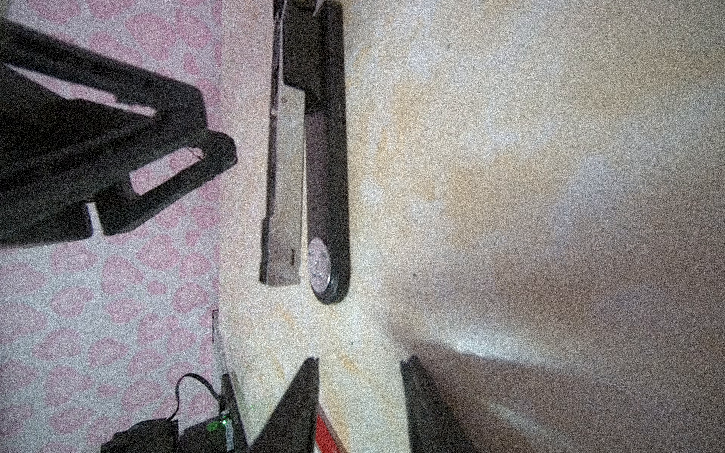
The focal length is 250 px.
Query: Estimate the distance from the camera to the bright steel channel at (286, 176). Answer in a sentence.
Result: The camera sees the bright steel channel at (286, 176) at a depth of 15.4 cm.
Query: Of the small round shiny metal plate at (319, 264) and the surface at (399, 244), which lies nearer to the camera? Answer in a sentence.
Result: Of the small round shiny metal plate at (319, 264) and the surface at (399, 244), the camera is closer to the surface at (399, 244).
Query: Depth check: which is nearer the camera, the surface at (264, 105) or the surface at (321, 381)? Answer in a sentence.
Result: The nearer to the camera, of the surface at (264, 105) and the surface at (321, 381), is the surface at (321, 381).
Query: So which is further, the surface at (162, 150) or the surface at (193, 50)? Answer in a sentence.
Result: Ranking the surface at (162, 150) and the surface at (193, 50) by depth, the farther comes out as the surface at (193, 50).
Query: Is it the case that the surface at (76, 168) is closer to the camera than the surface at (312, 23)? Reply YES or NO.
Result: YES
